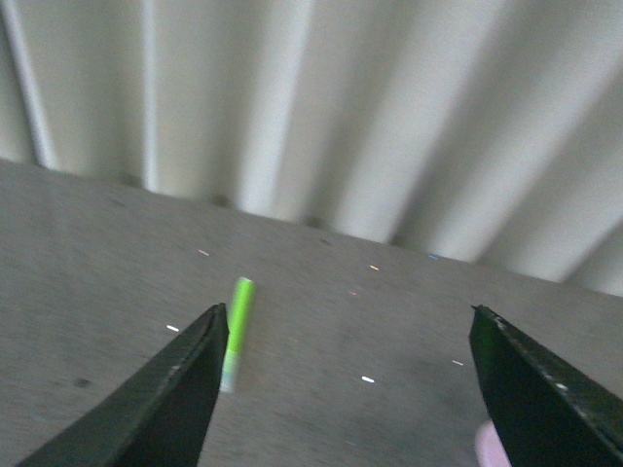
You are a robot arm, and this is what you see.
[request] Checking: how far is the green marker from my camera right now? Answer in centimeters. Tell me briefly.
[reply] About 47.0 cm.
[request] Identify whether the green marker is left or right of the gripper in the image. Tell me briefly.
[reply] Left, that's it.
